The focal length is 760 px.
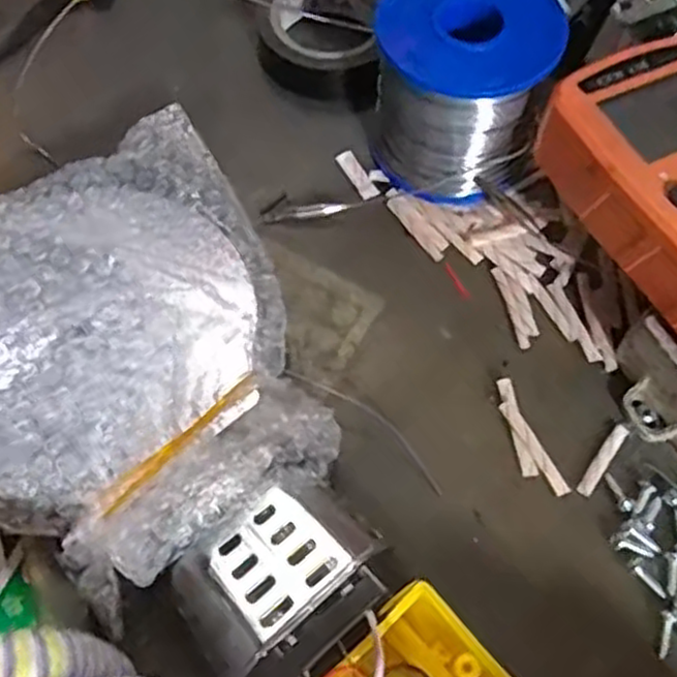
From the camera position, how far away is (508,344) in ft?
0.928

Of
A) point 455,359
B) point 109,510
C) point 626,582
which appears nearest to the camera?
point 109,510

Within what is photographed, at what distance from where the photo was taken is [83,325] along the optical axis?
0.242 m

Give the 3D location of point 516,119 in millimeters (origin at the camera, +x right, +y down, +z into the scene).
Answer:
(64, -79, 276)

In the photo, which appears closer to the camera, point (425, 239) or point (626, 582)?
point (626, 582)

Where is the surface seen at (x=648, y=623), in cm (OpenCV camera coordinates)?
(9.6, 8.8, 24.1)

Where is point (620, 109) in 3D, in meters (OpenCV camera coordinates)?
(0.092, -0.075, 0.248)

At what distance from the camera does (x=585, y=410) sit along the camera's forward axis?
0.897ft

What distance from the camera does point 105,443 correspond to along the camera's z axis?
23.2cm

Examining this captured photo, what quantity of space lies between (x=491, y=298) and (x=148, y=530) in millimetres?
155

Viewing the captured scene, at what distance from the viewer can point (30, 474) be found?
227 mm

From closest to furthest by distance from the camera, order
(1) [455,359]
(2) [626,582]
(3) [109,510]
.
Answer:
(3) [109,510] → (2) [626,582] → (1) [455,359]

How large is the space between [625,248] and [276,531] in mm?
141

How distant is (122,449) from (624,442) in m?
0.168

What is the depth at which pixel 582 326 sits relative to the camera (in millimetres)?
284

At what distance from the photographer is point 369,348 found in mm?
282

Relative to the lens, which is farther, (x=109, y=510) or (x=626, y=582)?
(x=626, y=582)

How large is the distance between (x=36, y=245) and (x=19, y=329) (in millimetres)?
30

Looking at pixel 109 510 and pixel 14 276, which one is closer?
pixel 109 510

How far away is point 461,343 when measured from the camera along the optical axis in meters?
0.285

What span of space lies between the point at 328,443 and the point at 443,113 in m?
0.131

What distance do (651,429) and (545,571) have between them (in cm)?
6.2

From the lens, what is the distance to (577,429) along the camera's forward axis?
0.888 ft
